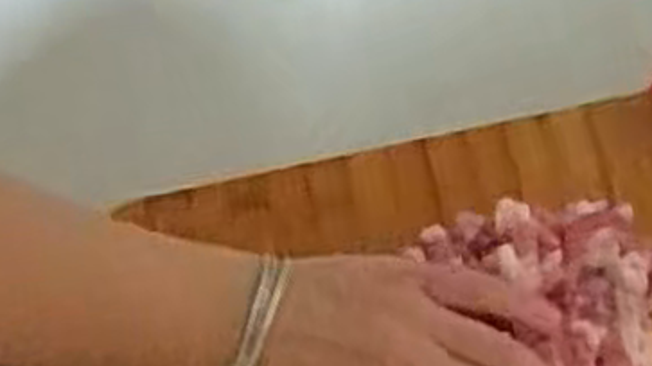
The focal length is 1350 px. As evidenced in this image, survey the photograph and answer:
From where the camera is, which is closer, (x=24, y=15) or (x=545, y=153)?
(x=545, y=153)

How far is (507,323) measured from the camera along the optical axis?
513mm

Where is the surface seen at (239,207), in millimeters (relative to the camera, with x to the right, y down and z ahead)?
(-39, 11, 619)

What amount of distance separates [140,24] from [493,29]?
0.601 ft

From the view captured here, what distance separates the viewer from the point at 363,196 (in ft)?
2.021

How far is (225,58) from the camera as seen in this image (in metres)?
0.703

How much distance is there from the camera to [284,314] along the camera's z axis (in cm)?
49.5

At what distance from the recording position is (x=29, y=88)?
2.336 feet

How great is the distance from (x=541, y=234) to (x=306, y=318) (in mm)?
120

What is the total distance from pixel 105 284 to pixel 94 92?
284 mm

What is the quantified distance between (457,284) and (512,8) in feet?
0.769

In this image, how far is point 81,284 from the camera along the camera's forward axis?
435 mm

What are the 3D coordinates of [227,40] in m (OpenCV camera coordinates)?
(-0.051, -0.074, 0.703)

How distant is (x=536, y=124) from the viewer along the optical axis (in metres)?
0.609

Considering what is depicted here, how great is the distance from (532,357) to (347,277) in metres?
0.078

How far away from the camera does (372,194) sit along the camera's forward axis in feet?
2.020

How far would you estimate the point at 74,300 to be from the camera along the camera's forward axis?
435mm

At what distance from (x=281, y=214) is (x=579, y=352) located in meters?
0.157

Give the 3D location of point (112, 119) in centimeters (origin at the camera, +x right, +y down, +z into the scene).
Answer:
(-11.0, -3.3, 70.7)
